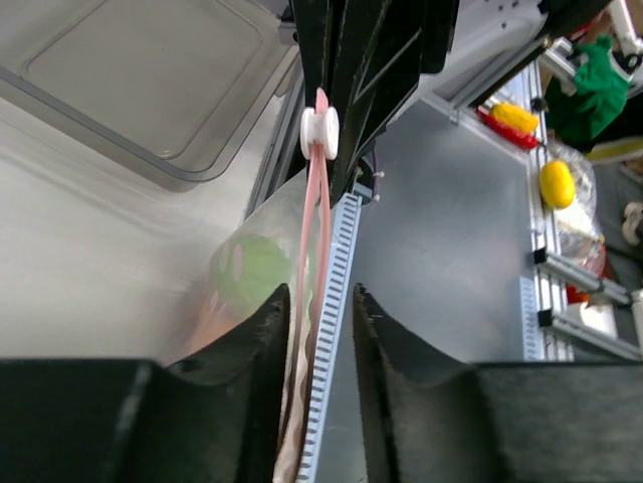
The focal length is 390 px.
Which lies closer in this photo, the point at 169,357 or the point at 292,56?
the point at 169,357

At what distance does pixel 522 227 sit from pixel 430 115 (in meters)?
0.282

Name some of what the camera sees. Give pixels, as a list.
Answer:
- rigid clear rectangular tray (151, 70)
- crinkly clear plastic bag (252, 252)

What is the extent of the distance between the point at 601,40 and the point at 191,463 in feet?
4.896

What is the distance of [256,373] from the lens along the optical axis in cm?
7.3

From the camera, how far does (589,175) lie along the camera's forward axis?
112.5 cm

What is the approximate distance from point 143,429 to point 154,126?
50.1cm

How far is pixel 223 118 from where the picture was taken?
0.522 m

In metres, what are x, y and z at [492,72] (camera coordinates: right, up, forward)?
(0.307, 0.313, 0.712)

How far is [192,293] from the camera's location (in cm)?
42.1

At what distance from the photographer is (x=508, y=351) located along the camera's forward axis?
24.34 inches

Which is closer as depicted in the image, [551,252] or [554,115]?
[551,252]

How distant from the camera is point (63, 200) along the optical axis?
15.49 inches

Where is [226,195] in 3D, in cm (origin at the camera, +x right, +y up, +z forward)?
(-12.1, 6.0, 48.2)

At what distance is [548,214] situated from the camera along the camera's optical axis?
0.817 metres

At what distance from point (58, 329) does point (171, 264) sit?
0.117 metres

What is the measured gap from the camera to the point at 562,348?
68.3cm

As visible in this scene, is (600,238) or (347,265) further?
(600,238)
